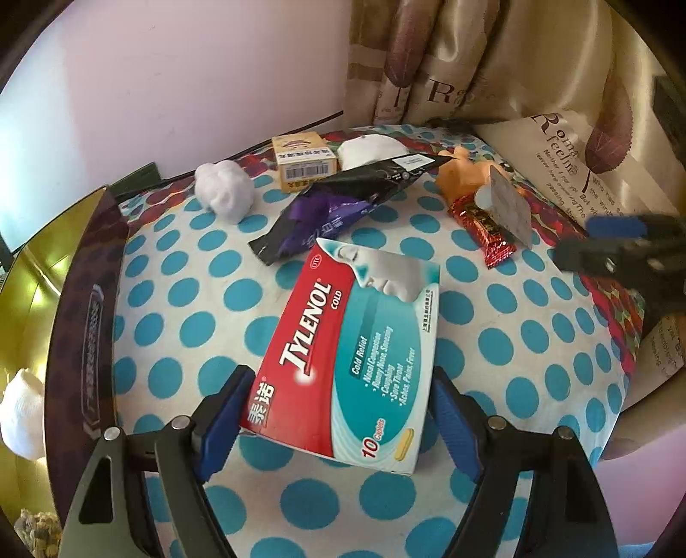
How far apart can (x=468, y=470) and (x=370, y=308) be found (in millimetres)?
78

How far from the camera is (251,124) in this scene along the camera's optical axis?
0.888 ft

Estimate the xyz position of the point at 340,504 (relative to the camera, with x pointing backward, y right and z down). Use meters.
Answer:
(-0.084, 0.001, 0.085)

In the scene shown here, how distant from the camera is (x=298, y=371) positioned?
0.100m

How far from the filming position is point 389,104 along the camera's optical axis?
0.303 metres

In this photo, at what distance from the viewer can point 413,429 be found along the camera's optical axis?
0.087 metres

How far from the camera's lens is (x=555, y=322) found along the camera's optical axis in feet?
0.443

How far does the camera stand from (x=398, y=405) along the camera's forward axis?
0.304ft

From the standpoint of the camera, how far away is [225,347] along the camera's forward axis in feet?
0.418

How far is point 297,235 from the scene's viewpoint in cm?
15.6

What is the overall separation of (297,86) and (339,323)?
1.058ft

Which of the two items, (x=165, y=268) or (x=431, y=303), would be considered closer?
(x=431, y=303)

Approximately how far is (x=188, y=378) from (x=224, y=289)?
0.193 ft

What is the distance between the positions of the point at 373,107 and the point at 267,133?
6.35 inches

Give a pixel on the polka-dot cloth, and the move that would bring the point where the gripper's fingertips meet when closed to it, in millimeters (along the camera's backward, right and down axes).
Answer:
(180, 301), offset (-14, -99, -32)

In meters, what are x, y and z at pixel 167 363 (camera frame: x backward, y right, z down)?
(-0.119, -0.093, 0.037)

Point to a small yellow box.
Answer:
(305,165)

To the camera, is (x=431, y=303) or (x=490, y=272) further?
(x=490, y=272)

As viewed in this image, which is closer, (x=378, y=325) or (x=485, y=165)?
(x=378, y=325)
